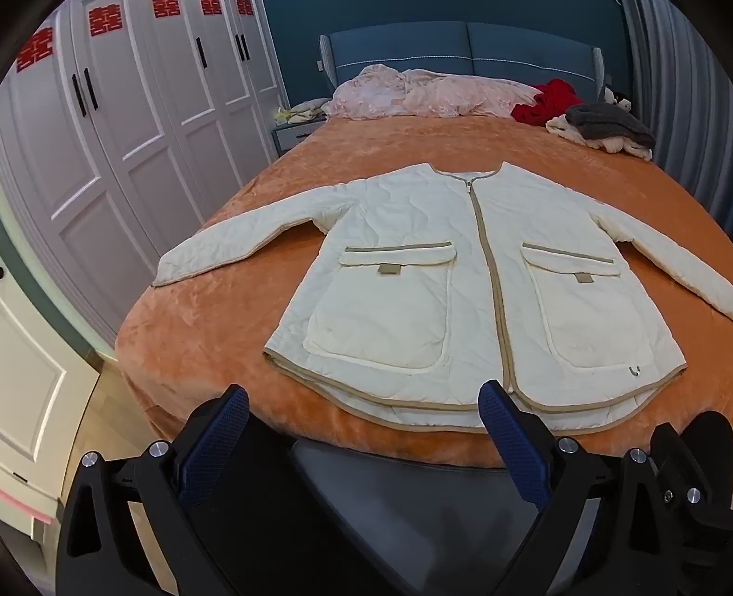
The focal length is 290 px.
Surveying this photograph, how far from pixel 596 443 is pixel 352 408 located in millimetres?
264

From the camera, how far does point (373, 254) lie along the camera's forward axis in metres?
0.407

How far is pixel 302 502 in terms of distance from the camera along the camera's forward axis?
0.229m

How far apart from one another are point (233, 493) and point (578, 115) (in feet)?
4.896

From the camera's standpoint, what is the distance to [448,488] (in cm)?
22.6

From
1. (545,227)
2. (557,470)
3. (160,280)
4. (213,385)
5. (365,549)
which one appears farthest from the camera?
(160,280)

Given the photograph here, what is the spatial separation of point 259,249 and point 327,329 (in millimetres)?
281

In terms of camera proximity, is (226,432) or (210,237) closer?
(226,432)

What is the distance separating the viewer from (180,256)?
52.3cm

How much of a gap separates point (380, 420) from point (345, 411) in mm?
39

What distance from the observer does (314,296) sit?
36.2 centimetres

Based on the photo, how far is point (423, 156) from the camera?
2.476 feet

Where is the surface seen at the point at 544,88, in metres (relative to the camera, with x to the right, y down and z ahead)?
(0.991, -1.185, 1.061)

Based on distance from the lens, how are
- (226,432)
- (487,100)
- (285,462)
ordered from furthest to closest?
(487,100) → (285,462) → (226,432)

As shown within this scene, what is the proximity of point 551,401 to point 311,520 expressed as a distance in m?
0.254

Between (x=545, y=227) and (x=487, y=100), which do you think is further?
(x=487, y=100)

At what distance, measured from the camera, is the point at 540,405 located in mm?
215

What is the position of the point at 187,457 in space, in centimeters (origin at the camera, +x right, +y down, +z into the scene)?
(-5.1, 4.5, 6.2)

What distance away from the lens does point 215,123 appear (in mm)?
1246

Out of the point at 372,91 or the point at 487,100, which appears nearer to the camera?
the point at 487,100

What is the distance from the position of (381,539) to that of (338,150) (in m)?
1.031

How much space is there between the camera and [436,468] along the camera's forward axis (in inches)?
9.57

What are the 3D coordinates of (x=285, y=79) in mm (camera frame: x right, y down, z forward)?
(-638, -1732, 1742)
